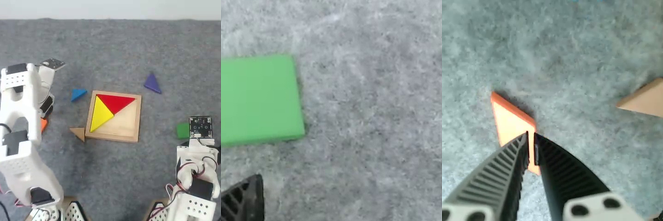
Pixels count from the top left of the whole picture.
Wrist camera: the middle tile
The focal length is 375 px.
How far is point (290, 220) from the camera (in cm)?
15.4
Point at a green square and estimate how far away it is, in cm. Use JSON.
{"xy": [256, 99], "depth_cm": 15.6}
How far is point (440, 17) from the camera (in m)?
0.192
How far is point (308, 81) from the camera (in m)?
0.171
